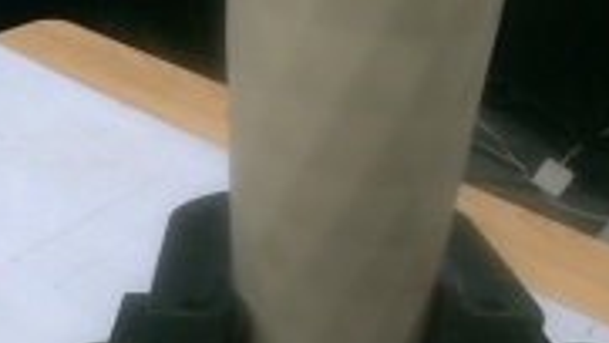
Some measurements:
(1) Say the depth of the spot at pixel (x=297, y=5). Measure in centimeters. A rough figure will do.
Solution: 6 centimeters
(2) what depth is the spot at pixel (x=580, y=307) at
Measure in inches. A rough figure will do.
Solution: 15 inches
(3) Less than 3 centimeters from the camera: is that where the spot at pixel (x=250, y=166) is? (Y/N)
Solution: N
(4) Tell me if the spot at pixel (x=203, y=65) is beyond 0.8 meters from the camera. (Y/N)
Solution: Y
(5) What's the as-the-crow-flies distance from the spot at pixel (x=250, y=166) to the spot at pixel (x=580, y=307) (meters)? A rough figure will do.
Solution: 0.36 meters
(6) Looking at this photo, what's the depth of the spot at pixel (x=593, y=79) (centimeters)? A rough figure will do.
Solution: 169 centimeters
